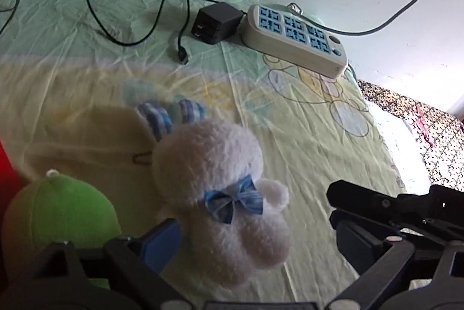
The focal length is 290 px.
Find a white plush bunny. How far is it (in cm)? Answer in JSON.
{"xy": [222, 198], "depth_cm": 18.4}
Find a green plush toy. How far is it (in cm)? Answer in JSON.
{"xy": [59, 209], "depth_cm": 11.2}
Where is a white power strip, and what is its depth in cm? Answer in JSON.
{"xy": [295, 39], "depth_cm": 38.9}
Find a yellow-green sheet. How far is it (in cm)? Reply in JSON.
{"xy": [311, 143], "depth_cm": 32.2}
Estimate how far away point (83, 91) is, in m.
0.237
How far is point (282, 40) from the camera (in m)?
0.379
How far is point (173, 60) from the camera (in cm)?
31.1
